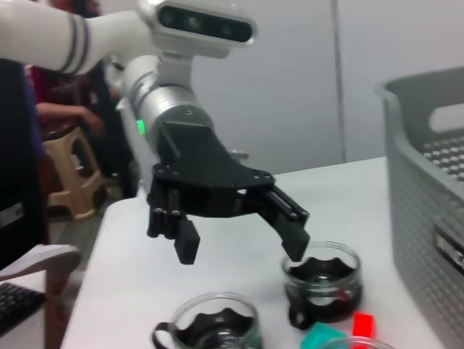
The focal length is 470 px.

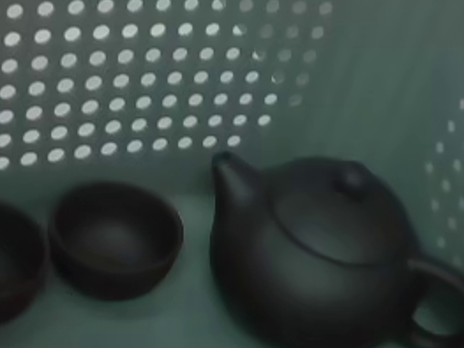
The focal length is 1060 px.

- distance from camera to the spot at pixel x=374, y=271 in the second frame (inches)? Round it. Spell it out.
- Fifteen inches
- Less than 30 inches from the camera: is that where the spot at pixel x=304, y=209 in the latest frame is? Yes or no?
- Yes
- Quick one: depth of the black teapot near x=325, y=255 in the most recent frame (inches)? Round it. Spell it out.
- Fifteen inches
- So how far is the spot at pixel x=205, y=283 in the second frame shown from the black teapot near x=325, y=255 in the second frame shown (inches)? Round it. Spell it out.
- Two inches
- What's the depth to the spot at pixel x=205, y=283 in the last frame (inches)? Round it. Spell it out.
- Sixteen inches
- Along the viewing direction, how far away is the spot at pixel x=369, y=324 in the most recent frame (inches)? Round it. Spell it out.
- Fifteen inches
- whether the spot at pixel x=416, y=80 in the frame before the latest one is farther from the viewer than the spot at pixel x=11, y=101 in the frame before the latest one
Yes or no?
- No
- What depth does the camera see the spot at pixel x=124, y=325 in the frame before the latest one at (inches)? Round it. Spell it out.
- Nineteen inches
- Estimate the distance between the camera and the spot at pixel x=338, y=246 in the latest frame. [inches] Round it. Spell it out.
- Fifteen inches
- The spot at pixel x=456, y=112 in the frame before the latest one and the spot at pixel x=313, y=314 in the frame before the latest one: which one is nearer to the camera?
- The spot at pixel x=313, y=314 in the frame before the latest one
